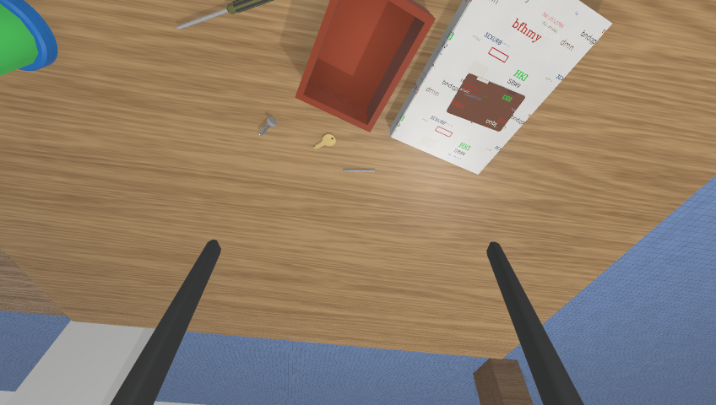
closest to lens, the bolt located at (269, 124) or the book located at (500, 56) = book
larger camera distance the surface at (629, 256) or the screwdriver located at (230, 8) = surface at (629, 256)
nearer item, the card located at (485, 103) vs the key located at (326, 141) = card
range the screwdriver located at (230, 8) to the key located at (326, 141) (cm) = 20.0
the bin located at (362, 56)-to-surface at (458, 318) depth gap (cm) = 43.5
depth margin the surface at (379, 227) over the surface at (549, 34) (cm) = 25.0
distance camera to the surface at (225, 181) (cm) = 52.3
sensor-to-surface at (362, 4) distance (cm) = 34.4
